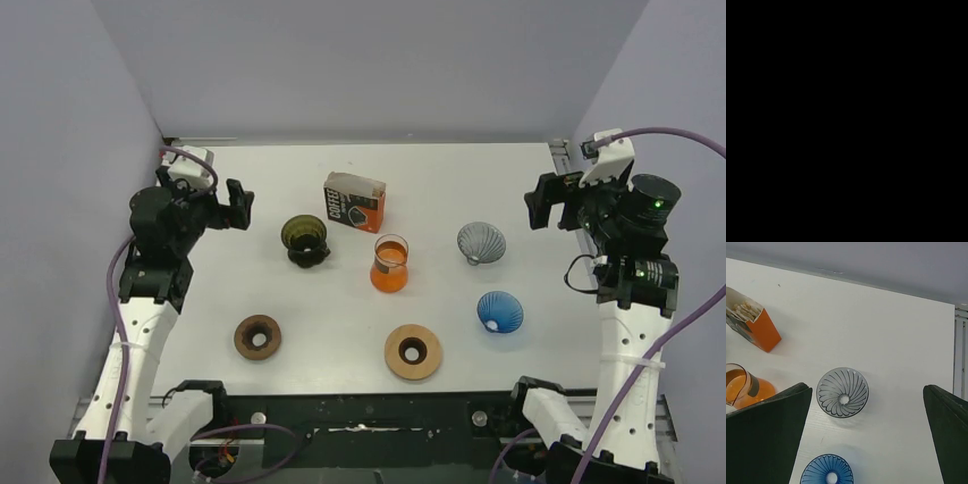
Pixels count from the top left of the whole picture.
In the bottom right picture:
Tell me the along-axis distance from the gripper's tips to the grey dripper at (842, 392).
170 mm
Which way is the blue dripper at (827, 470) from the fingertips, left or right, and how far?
87 mm to the left
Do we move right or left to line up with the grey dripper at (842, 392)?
left
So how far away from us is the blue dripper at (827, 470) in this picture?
411 mm
